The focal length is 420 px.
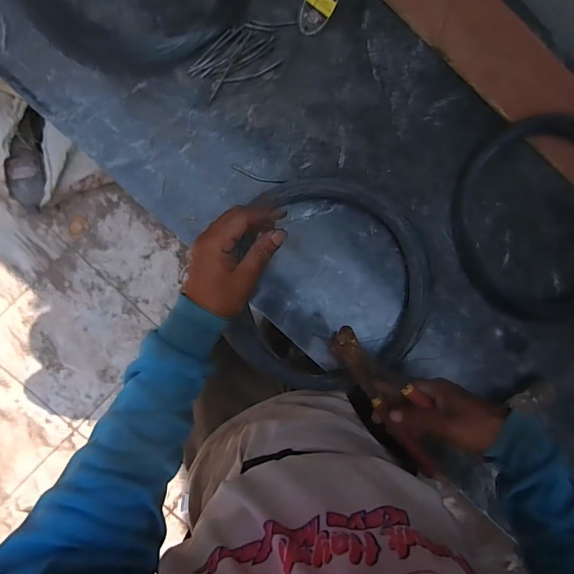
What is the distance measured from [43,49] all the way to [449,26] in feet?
1.827

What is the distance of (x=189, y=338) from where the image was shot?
0.402 metres

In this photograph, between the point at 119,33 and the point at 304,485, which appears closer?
the point at 304,485

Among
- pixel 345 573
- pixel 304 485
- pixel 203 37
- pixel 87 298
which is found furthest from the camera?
pixel 87 298

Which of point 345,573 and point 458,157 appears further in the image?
point 458,157

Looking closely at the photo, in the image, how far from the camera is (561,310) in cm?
60.8

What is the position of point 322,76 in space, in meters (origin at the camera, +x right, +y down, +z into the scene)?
(0.053, -0.300, 0.585)

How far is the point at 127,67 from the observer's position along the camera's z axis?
0.580 meters

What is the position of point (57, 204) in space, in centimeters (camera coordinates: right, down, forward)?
(-69.5, -25.5, 134.6)

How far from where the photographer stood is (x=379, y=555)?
0.275 m

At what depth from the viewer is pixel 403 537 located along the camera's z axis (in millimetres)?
289

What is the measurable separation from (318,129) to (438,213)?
21.3 centimetres

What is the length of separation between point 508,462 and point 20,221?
1426 mm

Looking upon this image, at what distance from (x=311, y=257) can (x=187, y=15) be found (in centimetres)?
37.0

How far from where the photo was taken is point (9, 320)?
1.324m

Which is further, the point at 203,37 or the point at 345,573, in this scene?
the point at 203,37

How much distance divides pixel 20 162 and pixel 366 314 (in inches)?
40.38

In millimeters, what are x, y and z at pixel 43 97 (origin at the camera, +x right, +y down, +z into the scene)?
(-318, -251, 578)

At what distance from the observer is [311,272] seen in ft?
1.949

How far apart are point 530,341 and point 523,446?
0.905 ft

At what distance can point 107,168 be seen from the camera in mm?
583

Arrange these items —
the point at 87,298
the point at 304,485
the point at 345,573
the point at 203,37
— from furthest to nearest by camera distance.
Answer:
the point at 87,298, the point at 203,37, the point at 304,485, the point at 345,573

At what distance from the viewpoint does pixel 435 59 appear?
1.923 feet
